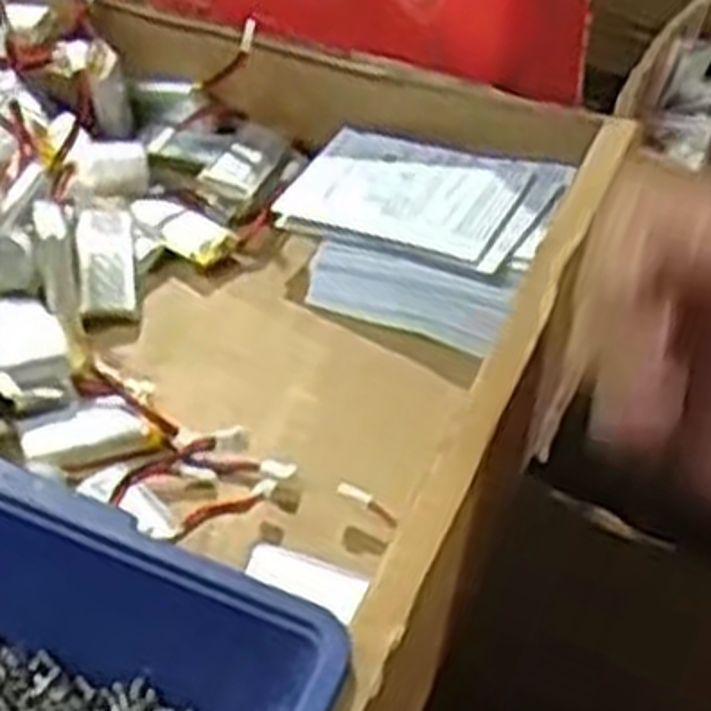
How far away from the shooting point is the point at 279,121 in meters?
0.497

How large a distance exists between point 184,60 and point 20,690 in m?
0.252

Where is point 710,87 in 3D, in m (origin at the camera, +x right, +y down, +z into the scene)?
(0.239, -0.182, 0.945)

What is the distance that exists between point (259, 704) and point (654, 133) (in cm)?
61.1

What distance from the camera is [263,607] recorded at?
299mm

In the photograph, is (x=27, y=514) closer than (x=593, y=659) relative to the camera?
Yes

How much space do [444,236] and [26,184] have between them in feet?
0.444

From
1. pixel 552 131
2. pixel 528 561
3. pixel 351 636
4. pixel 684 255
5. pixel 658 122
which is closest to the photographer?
pixel 351 636

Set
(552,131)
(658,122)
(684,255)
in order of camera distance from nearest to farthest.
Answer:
(684,255)
(552,131)
(658,122)

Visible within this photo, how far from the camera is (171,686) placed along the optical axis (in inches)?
12.50

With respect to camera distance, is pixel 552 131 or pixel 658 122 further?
pixel 658 122

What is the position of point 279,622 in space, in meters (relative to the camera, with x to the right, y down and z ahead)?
(-0.017, 0.057, 0.298)

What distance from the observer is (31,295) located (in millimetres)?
431

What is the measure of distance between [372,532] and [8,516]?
0.115 m

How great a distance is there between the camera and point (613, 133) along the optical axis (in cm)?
44.4

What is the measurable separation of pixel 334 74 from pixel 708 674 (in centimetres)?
64.2

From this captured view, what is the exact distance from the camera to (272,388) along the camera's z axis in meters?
0.439

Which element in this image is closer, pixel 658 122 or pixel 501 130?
pixel 501 130

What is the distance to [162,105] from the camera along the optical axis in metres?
0.504

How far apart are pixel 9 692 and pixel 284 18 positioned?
0.978ft

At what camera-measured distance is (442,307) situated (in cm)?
44.1

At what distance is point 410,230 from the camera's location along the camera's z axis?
1.442 ft

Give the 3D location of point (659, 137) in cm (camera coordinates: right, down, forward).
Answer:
(18.5, -13.3, 85.0)
